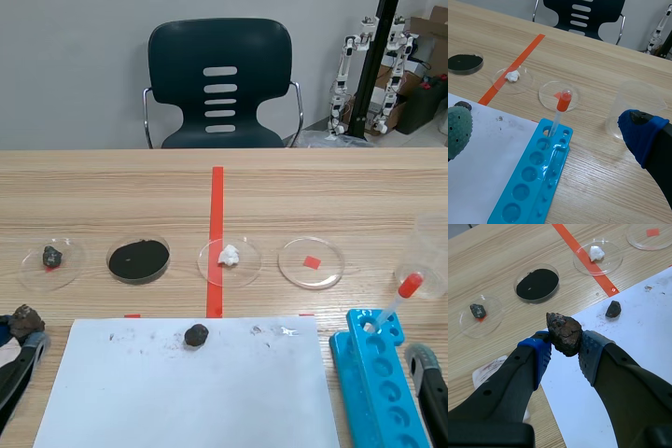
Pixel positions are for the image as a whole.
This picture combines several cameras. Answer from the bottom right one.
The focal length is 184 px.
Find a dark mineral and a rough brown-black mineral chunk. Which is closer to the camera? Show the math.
Dark mineral: pixel (612, 309), depth: about 28.1 cm
Rough brown-black mineral chunk: pixel (563, 332), depth: about 13.3 cm
Depths: 13.3 < 28.1
Closer: rough brown-black mineral chunk
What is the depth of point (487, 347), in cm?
31.8
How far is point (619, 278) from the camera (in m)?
0.322
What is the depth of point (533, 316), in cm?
32.6
